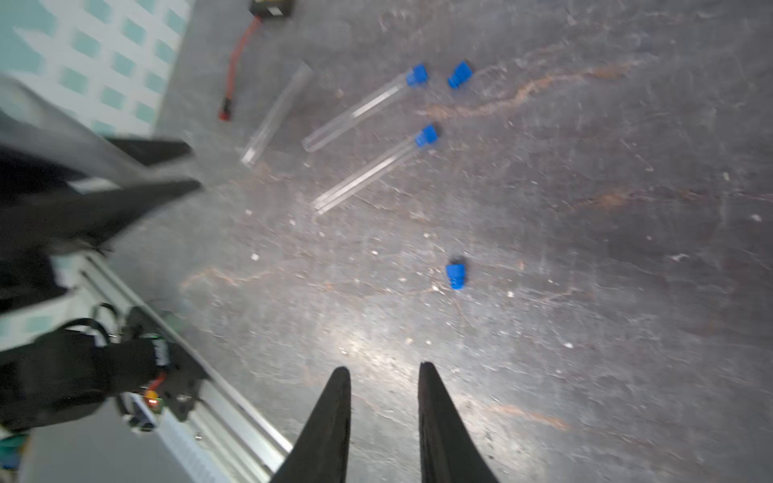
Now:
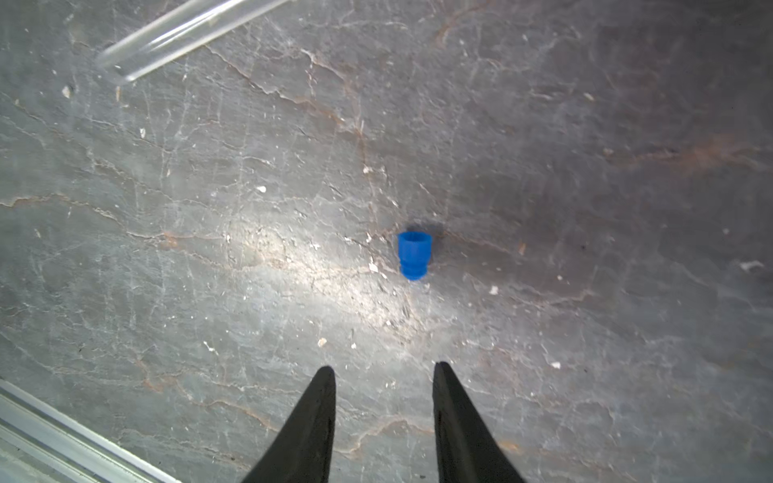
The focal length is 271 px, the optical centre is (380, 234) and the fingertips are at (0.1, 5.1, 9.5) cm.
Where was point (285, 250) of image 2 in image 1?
[387, 284]
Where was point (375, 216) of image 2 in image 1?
[433, 259]
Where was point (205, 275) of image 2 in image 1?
[344, 303]
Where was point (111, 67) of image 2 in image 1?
[313, 209]
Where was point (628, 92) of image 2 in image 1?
[554, 177]
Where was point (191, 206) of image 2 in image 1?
[340, 266]
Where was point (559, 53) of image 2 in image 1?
[513, 167]
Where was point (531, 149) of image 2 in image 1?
[511, 212]
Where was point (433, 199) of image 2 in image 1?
[463, 245]
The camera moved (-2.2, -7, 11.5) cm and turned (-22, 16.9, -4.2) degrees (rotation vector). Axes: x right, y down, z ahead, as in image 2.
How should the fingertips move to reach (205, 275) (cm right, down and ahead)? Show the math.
Same point in image 1: (344, 303)
Lens distortion: small, but non-square pixels can throw off triangulation
Depth ~ 16.1 cm
Right of the camera = (x - centre x) * depth / focal length = (205 - 380) * 16.1 / 271 = -10.4 cm
Down from the camera = (y - centre y) * depth / focal length = (275 - 234) * 16.1 / 271 = 2.4 cm
From the fingertips = (right, down, depth) - fingertips = (-10.4, 2.4, 16.1) - (0.1, 5.1, 9.5) = (-10.5, -2.7, 6.6) cm
Between the fingers? no
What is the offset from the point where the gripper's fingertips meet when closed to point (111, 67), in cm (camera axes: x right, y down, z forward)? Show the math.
Same point in image 1: (313, 209)
Lens distortion: small
Corrected for the turn = (313, 209) rotated by (22, -16.9, 4.2) degrees = (208, 71)
Disparity in x = 208 - 111 = 97 px
Pixels from centre = 208 - 380 = -172 px
Depth = (focal length * move right - pixels from centre * move ahead) / disparity = (271 * (-2.2) - (-172) * 11.5) / 97 = (-596.2 - (-1978)) / 97 = 1381.8 / 97 = 14.2 cm
Right of the camera ~ -14.2 cm
Down from the camera ~ -8.2 cm
From the fingertips = (right, down, depth) - fingertips = (-14.2, -8.2, 14.2) - (0.1, 5.1, 9.5) = (-14.3, -13.3, 4.7) cm
Between the fingers? no
